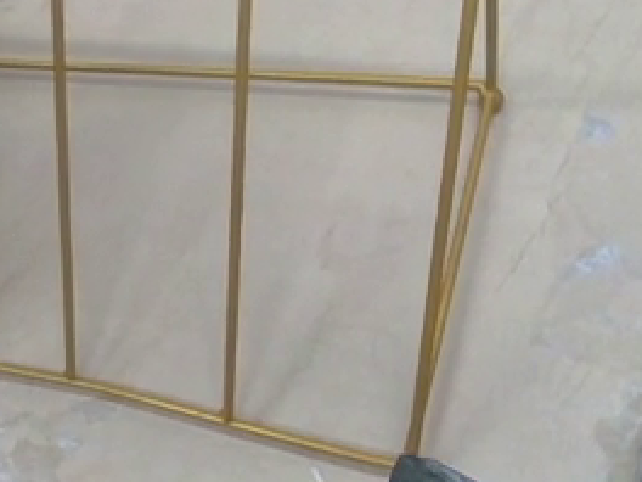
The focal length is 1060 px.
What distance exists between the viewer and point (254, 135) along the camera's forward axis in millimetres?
581

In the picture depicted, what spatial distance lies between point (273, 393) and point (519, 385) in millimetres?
111

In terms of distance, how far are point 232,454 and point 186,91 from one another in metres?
0.211

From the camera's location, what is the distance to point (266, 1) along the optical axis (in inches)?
24.34

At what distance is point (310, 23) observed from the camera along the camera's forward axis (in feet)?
1.994

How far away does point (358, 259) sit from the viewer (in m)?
0.541

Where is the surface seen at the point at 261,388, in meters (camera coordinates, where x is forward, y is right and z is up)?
(0.518, -0.030, -0.072)

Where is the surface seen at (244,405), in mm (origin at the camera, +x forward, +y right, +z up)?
(515, -38, -80)

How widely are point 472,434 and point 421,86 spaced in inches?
7.29

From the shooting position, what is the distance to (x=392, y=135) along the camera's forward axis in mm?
569

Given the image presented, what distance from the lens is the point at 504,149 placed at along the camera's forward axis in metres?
0.555

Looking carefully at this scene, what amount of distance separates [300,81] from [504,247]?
0.144 metres

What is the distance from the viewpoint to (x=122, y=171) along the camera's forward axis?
58.4cm

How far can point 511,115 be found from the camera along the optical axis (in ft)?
1.847

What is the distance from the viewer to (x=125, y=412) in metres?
0.521

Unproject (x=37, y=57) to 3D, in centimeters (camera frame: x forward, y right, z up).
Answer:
(62.7, -17.0, 11.1)
